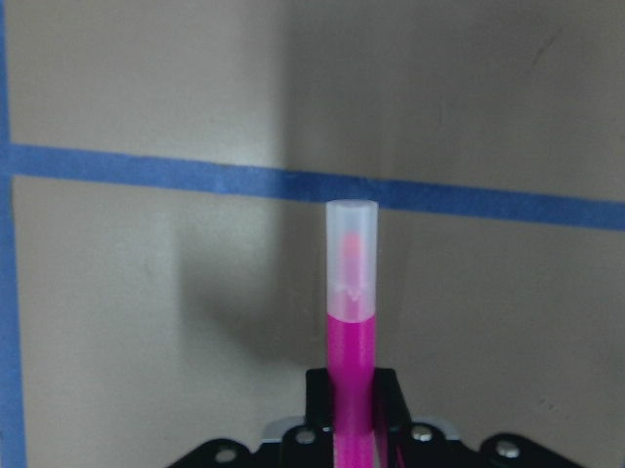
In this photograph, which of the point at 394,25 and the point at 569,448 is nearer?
the point at 394,25

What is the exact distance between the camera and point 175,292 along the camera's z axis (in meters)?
0.160

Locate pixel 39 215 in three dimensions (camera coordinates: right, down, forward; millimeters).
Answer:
(-95, -6, 154)

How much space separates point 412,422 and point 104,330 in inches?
4.41

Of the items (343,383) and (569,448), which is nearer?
(343,383)

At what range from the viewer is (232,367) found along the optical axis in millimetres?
166

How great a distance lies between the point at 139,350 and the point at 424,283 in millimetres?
106

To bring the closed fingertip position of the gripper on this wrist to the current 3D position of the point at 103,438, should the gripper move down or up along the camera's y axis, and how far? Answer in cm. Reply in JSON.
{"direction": "down", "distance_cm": 2.0}

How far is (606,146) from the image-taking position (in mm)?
151

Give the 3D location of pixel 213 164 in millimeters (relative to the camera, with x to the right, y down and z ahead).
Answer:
(-35, -23, 151)

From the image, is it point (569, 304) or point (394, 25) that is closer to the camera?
point (394, 25)

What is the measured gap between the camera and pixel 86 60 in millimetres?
144

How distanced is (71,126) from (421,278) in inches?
5.05

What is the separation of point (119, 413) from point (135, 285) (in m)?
0.052

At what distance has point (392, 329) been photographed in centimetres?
16.3

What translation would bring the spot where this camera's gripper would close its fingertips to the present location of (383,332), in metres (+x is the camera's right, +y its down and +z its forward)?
(0.012, -0.022, 0.003)

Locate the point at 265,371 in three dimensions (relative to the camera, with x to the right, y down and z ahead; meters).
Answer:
(-0.019, 0.051, 0.166)

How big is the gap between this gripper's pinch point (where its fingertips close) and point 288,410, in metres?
0.026

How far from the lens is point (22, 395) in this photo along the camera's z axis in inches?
6.61

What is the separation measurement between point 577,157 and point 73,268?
0.582 feet

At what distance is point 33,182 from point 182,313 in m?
0.067

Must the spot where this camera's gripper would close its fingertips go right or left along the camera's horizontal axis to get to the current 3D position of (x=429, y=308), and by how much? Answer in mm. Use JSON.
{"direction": "right", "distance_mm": 28}

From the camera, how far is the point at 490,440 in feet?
0.360

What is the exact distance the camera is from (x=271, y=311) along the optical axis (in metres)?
0.161

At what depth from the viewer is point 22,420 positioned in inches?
6.69
